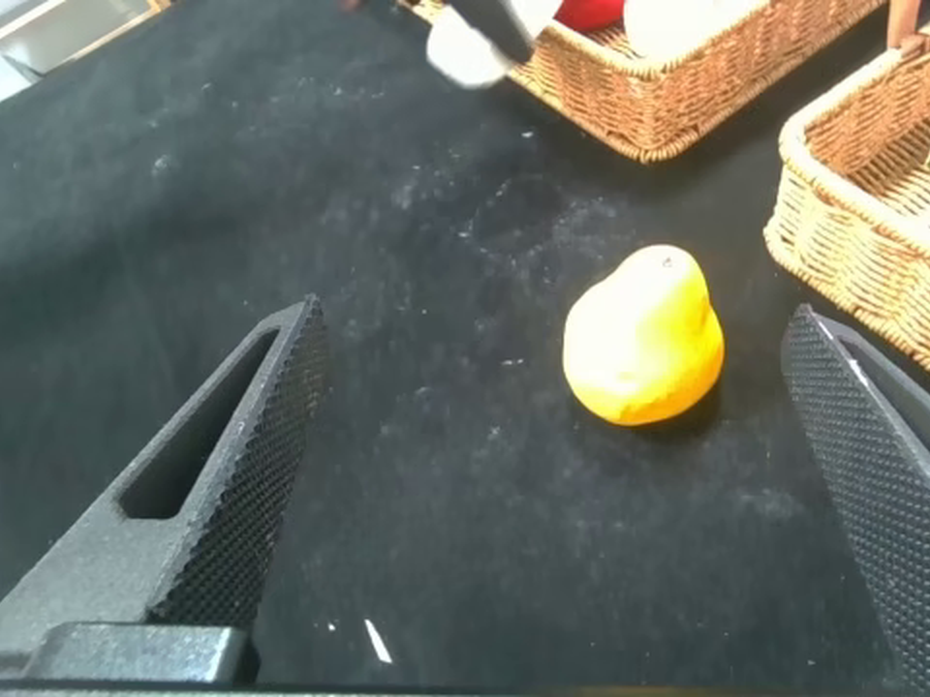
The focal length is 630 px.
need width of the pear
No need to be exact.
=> 3 inches
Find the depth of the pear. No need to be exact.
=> 10 inches
